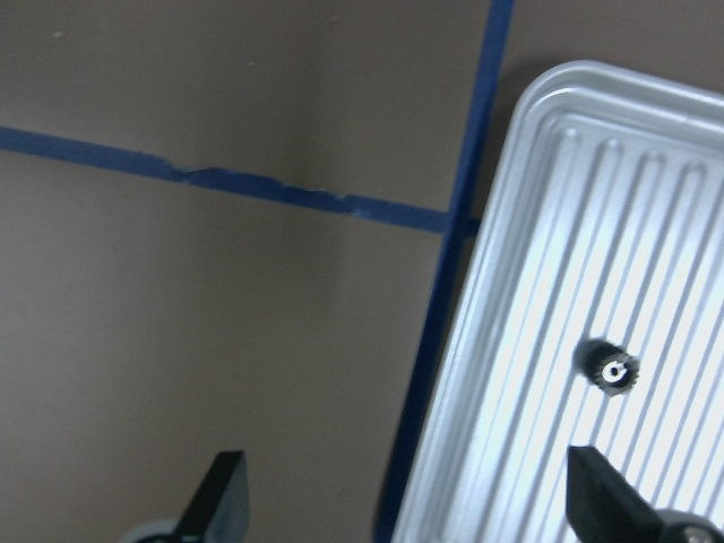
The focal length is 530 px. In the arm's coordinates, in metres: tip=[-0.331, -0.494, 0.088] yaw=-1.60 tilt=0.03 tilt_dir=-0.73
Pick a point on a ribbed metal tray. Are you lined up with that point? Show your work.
Ribbed metal tray: at (602, 236)
Spot straight below the gripper: (386, 375)
Error right in the picture ≈ 0.100 m
Error up in the picture ≈ 0.064 m
Picture right, in the arm's axes = (cos(yaw), sin(yaw)) = (cos(-1.60), sin(-1.60)) = (-0.029, -1.000)
Picture up, in the arm's axes = (-sin(yaw), cos(yaw)) = (1.000, -0.029)
Move = error right × picture right + error up × picture up = 0.100 × (-0.029, -1.000) + 0.064 × (1.000, -0.029) = (0.061, -0.102) m
Goal = tip + move = (-0.331, -0.494) + (0.061, -0.102) = (-0.270, -0.596) m
Distance to move = √(0.061² + (-0.102)²) = 0.119 m
Lined up (within 0.02 m)? 0.119 ≥ 0.02, so no
